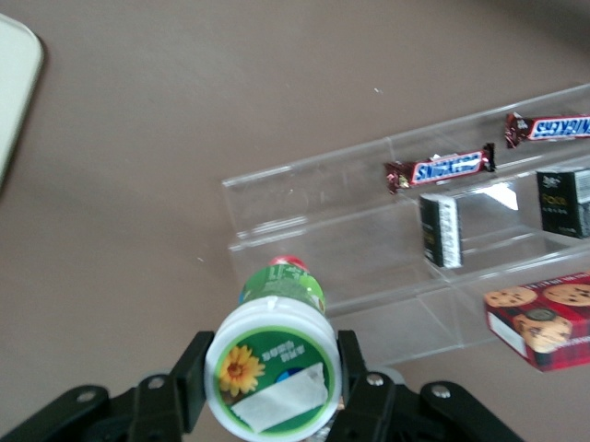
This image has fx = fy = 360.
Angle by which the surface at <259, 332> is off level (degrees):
3
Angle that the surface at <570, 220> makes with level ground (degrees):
81
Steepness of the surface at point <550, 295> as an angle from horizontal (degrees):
88
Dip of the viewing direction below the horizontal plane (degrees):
83
